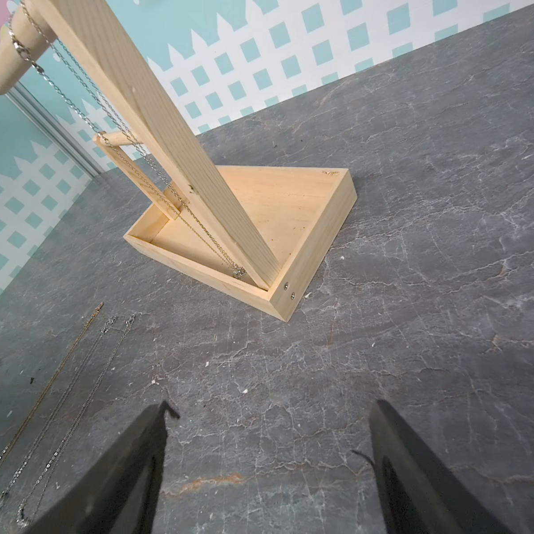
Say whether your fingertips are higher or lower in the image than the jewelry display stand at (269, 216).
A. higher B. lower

B.

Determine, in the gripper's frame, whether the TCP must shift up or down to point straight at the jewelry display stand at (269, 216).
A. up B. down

B.

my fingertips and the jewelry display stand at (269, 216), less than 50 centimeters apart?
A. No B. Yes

B.

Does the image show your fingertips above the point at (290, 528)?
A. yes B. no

A.

